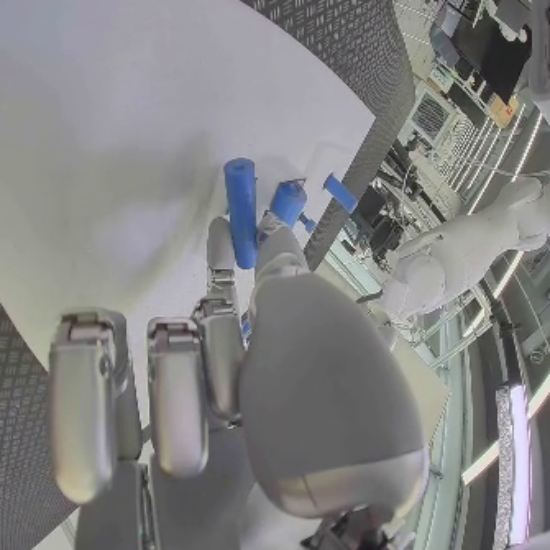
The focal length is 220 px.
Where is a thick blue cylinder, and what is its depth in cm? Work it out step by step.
Pixel: (288, 202)
Edges: (274, 194), (303, 209)
Size in pixels = sqrt((303 - 274)**2 + (209 - 194)**2) = 33 px
Real size ~ 2.3 cm
Distance = focal length * real size / size in pixels = 220 * 2.3 / 33 = 15.3 cm
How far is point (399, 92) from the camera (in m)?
0.28
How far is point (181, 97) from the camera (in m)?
0.07
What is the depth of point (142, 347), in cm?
15.9
